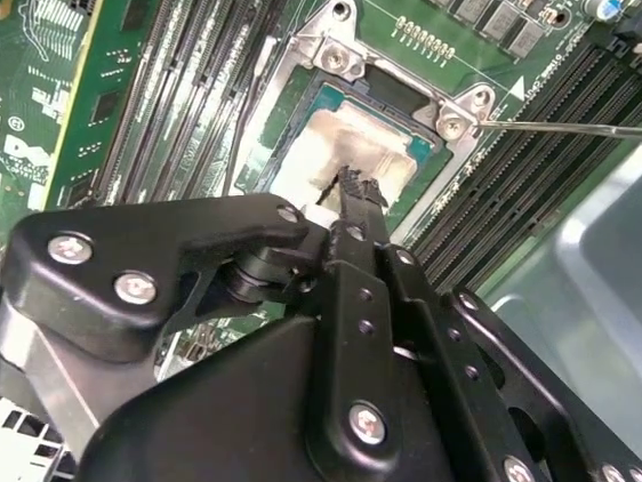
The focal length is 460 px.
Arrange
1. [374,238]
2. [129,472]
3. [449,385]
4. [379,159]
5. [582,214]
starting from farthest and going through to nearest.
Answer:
[582,214] → [379,159] → [374,238] → [449,385] → [129,472]

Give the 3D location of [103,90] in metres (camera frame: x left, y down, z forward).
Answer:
(0.064, -0.044, 0.130)

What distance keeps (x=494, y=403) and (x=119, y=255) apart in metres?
0.07

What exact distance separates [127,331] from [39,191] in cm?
14.0

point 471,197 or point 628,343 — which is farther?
point 471,197

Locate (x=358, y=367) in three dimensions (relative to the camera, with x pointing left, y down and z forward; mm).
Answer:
(-6, 20, 72)

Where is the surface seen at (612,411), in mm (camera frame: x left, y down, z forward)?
(-90, 53, 139)

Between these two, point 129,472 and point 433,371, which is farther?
point 433,371

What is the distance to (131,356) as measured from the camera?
6.8 centimetres

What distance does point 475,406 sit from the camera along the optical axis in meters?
0.08

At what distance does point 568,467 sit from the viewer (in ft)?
0.28

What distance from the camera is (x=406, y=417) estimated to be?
0.08m

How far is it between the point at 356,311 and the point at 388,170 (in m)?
0.09

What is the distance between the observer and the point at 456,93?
0.15m

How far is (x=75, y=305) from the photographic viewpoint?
0.208 feet

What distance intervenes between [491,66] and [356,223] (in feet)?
0.23

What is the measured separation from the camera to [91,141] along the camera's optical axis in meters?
0.14

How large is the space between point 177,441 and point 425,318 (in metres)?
0.06

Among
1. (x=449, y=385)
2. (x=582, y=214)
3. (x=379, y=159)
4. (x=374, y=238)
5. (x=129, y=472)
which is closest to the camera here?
(x=129, y=472)

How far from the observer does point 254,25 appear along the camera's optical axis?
0.14 m

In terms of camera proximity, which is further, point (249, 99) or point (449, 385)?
point (249, 99)

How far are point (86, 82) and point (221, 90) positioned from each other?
4.3 centimetres

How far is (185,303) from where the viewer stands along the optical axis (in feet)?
0.31
